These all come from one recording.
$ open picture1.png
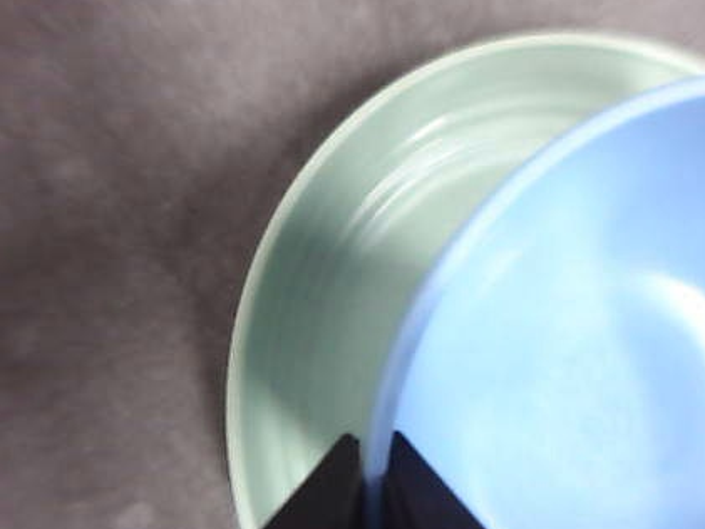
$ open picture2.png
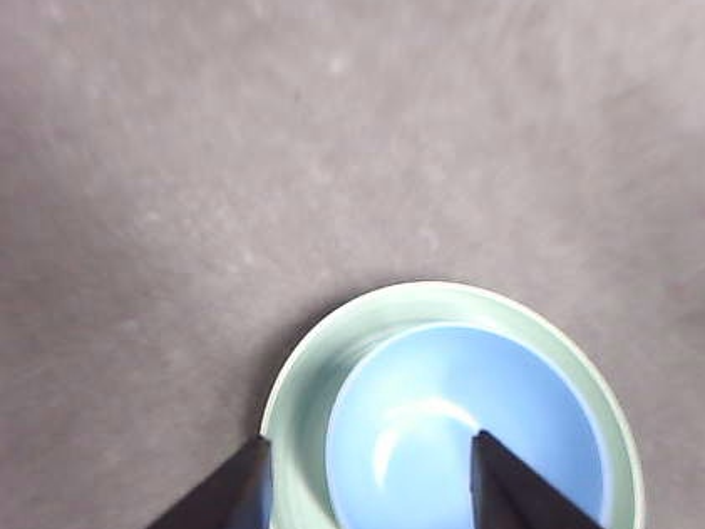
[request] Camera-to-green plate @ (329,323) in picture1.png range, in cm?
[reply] Estimated at 20.1 centimeters.
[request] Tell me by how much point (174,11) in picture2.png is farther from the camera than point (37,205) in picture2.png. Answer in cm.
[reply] Just about 8.2 centimeters.
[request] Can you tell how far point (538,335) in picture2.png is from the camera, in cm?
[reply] It's 42.8 centimeters away.
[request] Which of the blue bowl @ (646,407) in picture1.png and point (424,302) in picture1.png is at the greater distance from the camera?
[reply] the blue bowl @ (646,407) in picture1.png
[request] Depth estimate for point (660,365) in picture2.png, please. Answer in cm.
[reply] About 46.4 centimeters.
